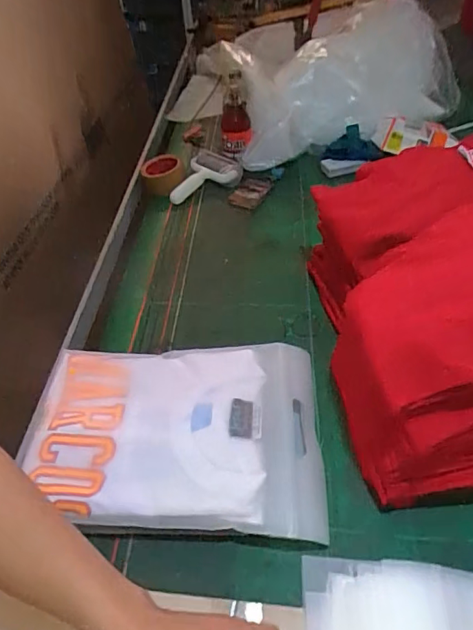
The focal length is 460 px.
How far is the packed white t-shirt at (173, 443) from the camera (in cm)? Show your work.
Endpoints: (19, 456), (322, 456)
Real span ~ 37.3 cm
Span in pixels = 322 - 19 = 303 px
Depth = focal length * real span / span in pixels = 460 * 37.3 / 303 = 56.6 cm
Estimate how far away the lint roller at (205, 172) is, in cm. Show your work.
Endpoints: (169, 195), (242, 168)
Real span ~ 17.8 cm
Span in pixels = sqrt((242 - 169)**2 + (195 - 168)**2) = 78 px
Depth = focal length * real span / span in pixels = 460 * 17.8 / 78 = 105.0 cm
